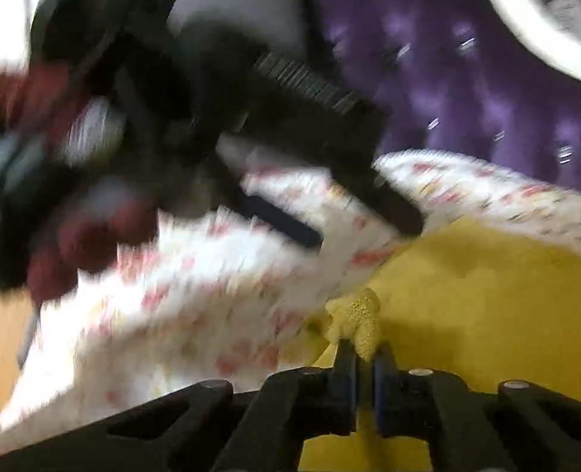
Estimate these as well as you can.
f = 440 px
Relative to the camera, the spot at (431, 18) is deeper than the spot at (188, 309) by 22.8 centimeters.
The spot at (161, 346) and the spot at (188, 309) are 4.0 centimeters apart.
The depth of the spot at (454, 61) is 50.6 centimeters.
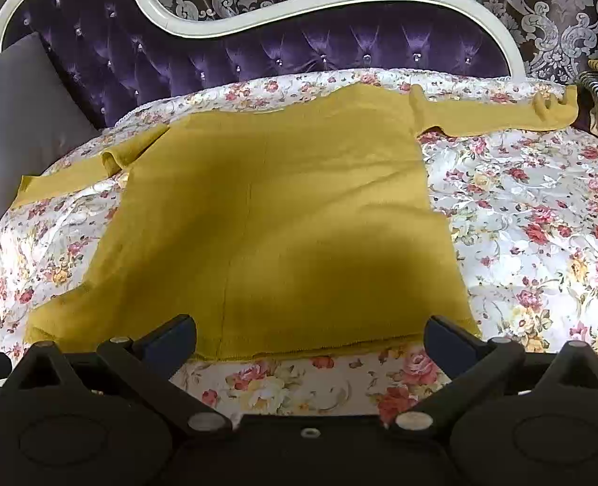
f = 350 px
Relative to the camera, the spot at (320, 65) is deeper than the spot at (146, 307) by 34.8 centimeters.
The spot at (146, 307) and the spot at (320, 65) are 55.8 centimeters apart.
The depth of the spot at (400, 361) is 20.5 centimeters.
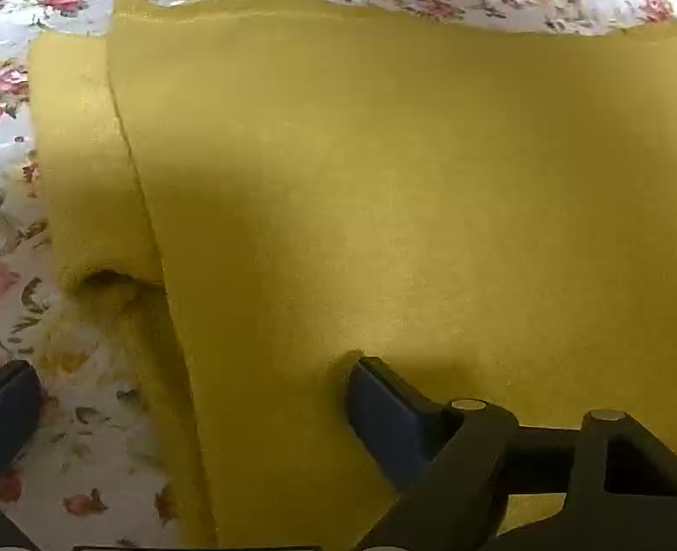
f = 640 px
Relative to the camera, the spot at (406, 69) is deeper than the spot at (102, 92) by 4.1 centimeters.
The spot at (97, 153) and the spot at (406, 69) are 12.5 centimeters apart.
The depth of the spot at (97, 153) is 17.8 centimeters.
